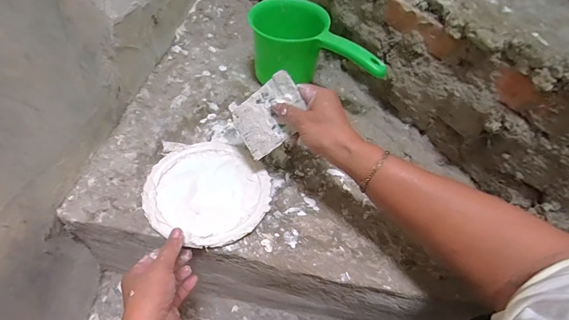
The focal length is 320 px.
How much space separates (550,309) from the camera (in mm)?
242

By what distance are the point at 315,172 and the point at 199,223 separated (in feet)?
0.64

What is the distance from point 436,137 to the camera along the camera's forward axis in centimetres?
51.5

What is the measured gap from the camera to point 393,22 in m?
0.51

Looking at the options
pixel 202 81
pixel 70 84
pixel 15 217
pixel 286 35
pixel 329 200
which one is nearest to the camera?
pixel 15 217

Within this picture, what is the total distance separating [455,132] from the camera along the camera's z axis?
1.583ft

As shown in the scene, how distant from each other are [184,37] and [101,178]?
1.247 ft

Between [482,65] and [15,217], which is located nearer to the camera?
[15,217]

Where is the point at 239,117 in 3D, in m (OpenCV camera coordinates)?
(-0.065, -0.061, 0.460)

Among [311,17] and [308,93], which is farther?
[311,17]

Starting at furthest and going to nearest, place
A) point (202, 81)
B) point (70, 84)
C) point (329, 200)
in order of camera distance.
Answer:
point (202, 81) > point (329, 200) > point (70, 84)

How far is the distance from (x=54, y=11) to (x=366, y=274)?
48.5cm

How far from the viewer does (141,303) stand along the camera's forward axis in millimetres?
316

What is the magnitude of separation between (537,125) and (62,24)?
569mm

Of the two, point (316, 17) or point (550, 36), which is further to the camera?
point (316, 17)

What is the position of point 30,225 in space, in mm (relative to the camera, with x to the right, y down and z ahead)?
(-311, 80, 382)

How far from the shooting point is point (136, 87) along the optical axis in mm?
571

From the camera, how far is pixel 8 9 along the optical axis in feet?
1.00

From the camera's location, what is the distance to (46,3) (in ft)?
1.14

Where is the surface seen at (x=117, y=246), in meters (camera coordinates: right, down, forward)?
(-0.251, 0.130, 0.472)

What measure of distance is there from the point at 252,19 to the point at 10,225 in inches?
17.96

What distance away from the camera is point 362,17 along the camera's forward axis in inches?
21.53

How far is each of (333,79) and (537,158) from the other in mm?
352
